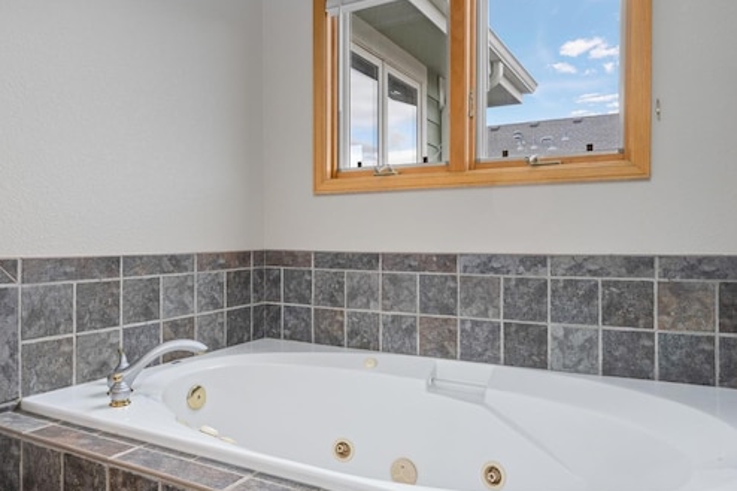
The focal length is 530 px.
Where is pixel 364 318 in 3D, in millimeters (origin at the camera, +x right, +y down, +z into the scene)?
(-15, 297, 2163)

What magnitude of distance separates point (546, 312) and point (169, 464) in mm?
1265

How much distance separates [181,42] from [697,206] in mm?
1871

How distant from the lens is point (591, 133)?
1837 millimetres

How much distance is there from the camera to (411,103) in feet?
7.23

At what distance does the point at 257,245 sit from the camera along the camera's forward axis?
239cm

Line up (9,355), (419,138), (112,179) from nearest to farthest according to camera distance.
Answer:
1. (9,355)
2. (112,179)
3. (419,138)

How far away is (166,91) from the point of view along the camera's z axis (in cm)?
195

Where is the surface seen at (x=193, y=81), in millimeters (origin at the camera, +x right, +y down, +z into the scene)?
(-680, -637, 2060)

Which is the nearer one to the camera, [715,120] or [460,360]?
[715,120]

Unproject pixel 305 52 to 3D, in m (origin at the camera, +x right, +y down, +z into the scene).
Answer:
(-0.28, -0.84, 2.32)

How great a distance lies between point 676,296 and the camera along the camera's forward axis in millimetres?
1650

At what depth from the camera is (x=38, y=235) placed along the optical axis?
156 centimetres

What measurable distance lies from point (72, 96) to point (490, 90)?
1.44 m

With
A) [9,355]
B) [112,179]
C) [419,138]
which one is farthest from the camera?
[419,138]

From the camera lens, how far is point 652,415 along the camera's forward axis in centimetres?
148

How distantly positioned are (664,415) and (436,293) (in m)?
0.84

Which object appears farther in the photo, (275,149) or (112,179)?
(275,149)

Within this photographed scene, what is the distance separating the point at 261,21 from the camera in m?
2.40

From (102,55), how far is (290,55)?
33.2 inches

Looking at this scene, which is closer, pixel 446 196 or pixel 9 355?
pixel 9 355

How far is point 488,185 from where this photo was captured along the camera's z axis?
1930 mm

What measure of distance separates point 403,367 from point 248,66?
1.45 meters
